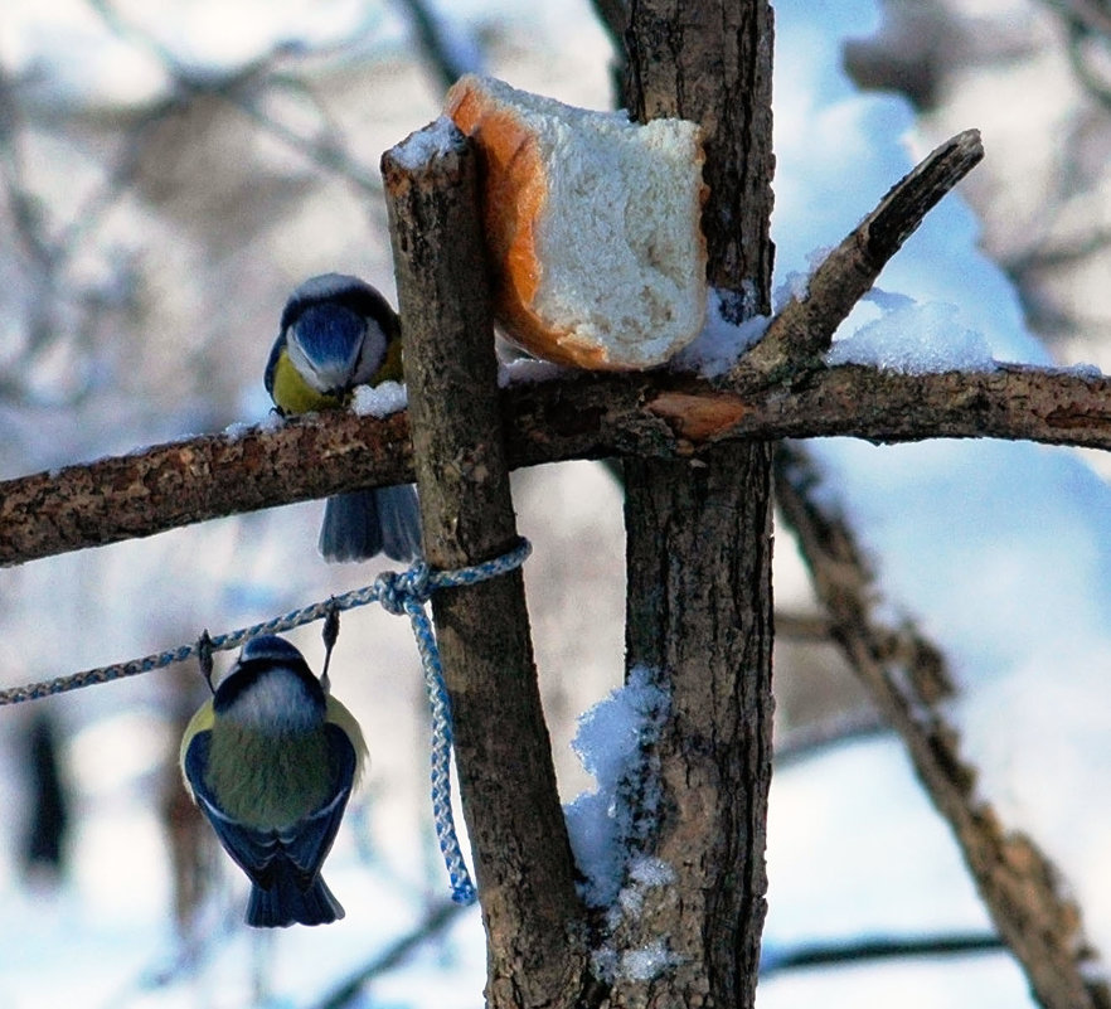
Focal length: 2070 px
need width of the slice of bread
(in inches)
3.1
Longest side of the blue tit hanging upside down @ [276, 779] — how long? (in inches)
4.2
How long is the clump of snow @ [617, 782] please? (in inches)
3.5
